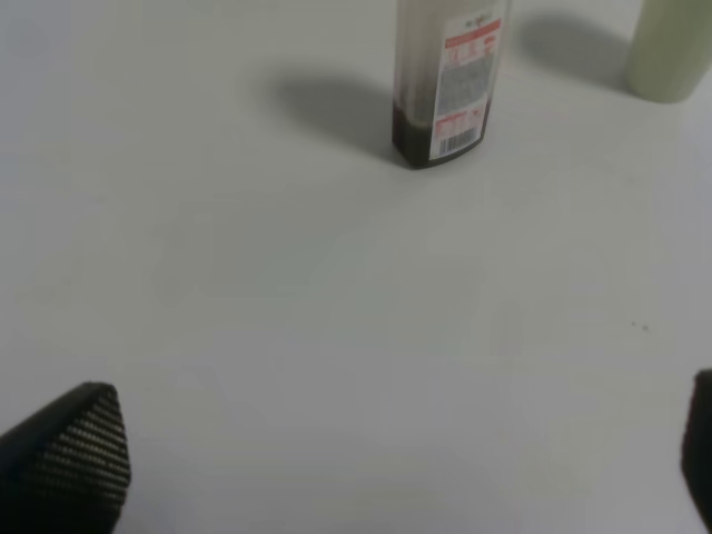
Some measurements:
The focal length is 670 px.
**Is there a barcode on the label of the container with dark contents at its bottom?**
Yes, there is a barcode

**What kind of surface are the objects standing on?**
A plain, pale grey-white surface

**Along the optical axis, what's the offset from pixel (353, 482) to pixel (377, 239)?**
Something like 3.8 inches.

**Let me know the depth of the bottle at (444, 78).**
I'd estimate 15.4 inches.

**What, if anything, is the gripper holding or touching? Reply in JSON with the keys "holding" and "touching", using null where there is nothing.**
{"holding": null, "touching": null}

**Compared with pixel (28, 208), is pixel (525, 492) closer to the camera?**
Yes

